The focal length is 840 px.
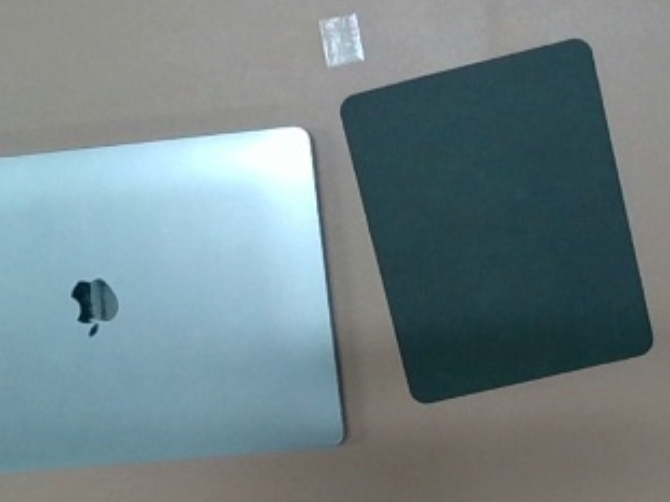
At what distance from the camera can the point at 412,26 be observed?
0.527 metres

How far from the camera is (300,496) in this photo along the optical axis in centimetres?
57.3

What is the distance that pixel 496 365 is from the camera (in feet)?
1.784

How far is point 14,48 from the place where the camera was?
564 mm

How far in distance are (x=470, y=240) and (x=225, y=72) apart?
0.191 metres

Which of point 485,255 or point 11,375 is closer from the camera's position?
point 485,255

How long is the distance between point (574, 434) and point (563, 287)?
99 millimetres

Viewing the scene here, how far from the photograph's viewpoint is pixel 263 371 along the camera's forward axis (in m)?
0.556

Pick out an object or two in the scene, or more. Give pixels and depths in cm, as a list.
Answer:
- closed silver laptop [102, 302]: 56.4 cm

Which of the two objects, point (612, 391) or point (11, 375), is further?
point (11, 375)

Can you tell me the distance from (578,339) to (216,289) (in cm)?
23.9

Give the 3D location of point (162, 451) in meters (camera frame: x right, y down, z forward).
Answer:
(-0.115, 0.136, 0.573)

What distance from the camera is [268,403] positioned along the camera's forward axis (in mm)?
558

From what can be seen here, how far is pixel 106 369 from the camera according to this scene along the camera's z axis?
56.9 centimetres

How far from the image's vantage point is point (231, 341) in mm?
556

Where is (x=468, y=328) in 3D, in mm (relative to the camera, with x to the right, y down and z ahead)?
(88, 51, 544)

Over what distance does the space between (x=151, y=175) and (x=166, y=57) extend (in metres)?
0.077
